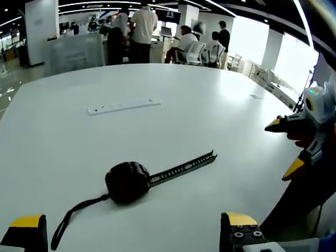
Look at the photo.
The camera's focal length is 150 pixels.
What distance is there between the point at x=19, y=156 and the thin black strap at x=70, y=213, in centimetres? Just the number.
26.4
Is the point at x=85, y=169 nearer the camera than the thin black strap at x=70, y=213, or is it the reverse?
thin black strap at x=70, y=213
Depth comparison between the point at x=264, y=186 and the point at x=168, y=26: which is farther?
point at x=168, y=26
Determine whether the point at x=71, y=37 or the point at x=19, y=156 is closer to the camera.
point at x=19, y=156
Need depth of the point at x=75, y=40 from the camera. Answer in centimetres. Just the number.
85.0
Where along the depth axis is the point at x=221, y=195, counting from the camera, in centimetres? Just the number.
33.2
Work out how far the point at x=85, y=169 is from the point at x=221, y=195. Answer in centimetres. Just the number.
34.1
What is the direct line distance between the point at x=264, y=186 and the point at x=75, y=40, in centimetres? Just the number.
134.9
